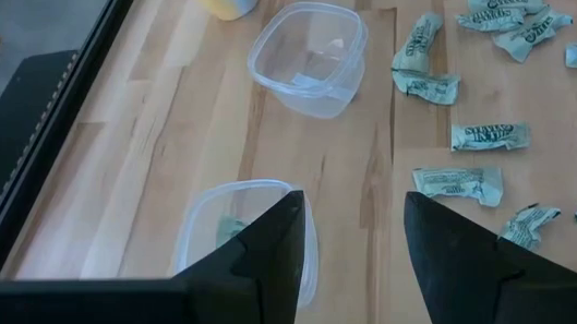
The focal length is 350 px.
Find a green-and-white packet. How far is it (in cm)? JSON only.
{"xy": [475, 181], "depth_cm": 23.8}
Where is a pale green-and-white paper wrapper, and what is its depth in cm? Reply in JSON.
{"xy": [515, 42], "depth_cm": 27.9}
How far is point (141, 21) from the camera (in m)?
0.451
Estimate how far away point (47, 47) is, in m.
2.140
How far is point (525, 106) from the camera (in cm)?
26.1
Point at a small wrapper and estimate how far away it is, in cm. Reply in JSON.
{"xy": [499, 135], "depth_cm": 24.6}
